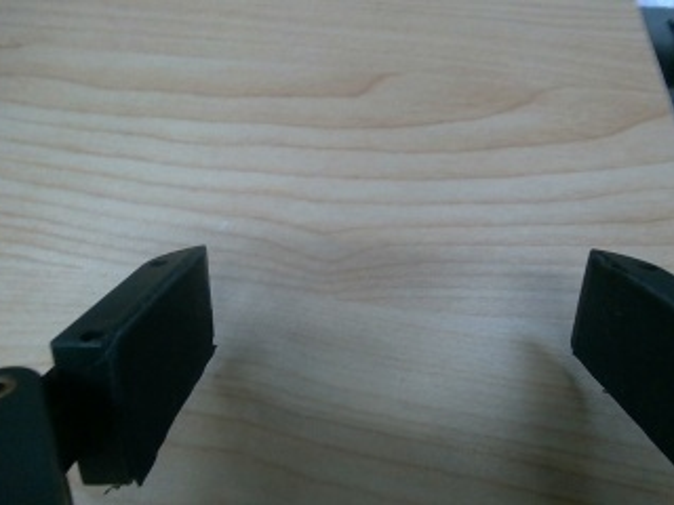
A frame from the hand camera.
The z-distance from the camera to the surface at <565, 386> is 0.101 m.
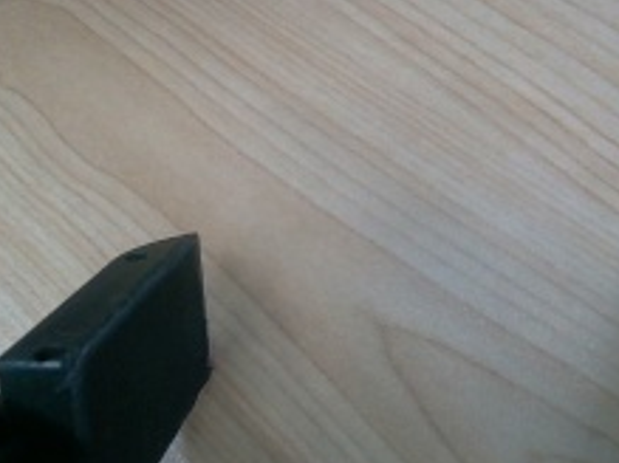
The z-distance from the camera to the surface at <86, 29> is 0.146 m.
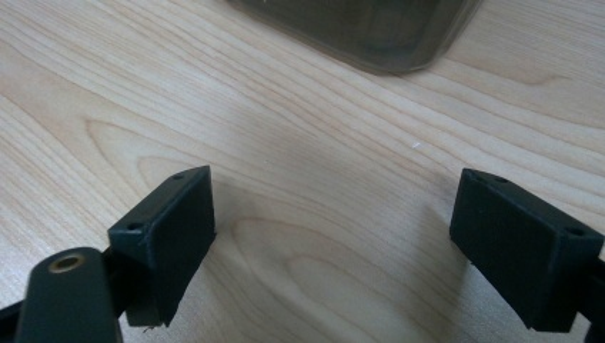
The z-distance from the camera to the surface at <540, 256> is 0.061 m.
